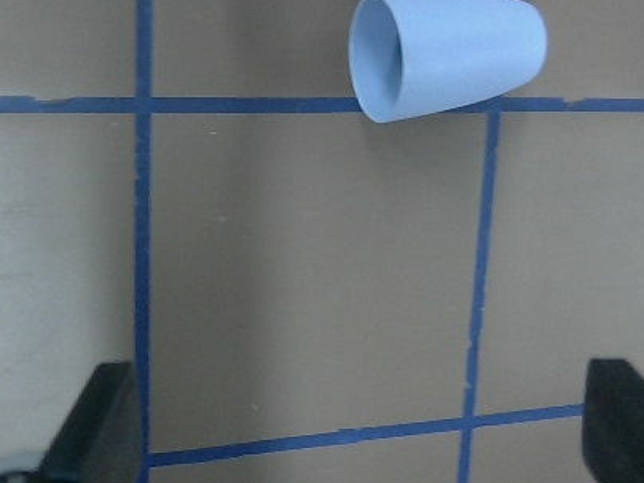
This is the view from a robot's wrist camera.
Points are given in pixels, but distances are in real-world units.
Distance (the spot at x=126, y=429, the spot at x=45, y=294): 348 millimeters.
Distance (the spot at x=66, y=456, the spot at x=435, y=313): 437 millimeters.
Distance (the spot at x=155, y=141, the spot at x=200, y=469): 220 millimeters.
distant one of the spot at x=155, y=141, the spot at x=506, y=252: The spot at x=506, y=252.
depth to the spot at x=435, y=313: 530 millimeters.
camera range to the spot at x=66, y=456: 110 millimeters.
